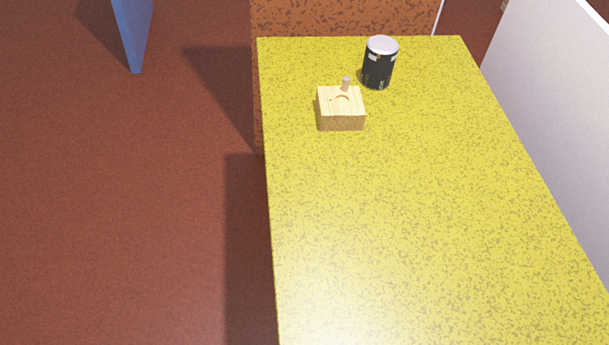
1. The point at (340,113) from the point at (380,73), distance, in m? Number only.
0.168
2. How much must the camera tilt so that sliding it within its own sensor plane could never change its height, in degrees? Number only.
40
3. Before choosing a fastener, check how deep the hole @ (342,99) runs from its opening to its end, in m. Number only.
0.008
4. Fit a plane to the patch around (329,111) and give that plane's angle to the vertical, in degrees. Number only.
88
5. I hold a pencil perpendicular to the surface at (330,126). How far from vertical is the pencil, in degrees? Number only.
90
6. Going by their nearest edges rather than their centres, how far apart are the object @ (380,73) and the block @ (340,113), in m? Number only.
0.057
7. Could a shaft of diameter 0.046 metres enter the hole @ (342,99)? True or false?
false
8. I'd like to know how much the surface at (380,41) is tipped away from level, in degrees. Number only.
0
